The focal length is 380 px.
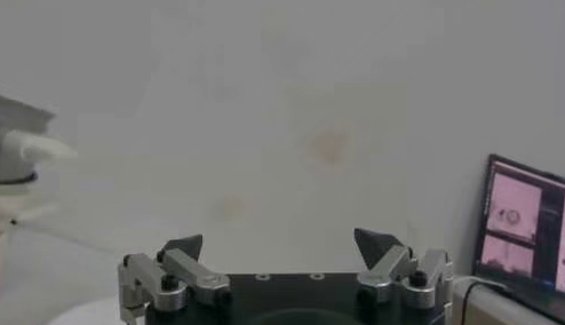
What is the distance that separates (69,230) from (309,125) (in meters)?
0.498

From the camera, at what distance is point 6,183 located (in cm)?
33.1

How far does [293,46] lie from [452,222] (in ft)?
1.617

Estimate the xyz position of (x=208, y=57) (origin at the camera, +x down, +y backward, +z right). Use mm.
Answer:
(-206, -729, -145)

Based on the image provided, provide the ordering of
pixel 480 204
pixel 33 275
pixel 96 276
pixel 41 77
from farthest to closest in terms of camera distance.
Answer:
pixel 480 204, pixel 41 77, pixel 96 276, pixel 33 275

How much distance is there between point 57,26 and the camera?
701 mm

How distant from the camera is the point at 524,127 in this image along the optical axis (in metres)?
0.837

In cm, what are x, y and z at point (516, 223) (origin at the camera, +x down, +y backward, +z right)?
(12.5, -79.8, 48.1)

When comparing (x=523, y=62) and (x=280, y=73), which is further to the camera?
(x=523, y=62)

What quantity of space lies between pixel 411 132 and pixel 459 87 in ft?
0.477

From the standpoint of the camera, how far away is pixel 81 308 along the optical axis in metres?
0.415

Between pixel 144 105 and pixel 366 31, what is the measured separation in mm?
472

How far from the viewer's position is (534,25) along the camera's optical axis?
2.752 feet

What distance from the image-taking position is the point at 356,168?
773 mm

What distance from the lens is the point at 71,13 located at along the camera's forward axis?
70.6 centimetres

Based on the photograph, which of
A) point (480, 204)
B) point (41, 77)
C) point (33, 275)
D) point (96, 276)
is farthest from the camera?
point (480, 204)

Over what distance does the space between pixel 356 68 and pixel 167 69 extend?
14.90 inches

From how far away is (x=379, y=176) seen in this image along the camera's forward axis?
0.781 m

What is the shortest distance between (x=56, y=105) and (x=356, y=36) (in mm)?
608

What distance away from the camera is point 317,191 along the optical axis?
0.760 meters

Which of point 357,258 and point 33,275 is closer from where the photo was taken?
point 33,275

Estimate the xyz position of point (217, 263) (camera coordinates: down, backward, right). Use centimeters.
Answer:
(19.4, -72.6, -12.5)
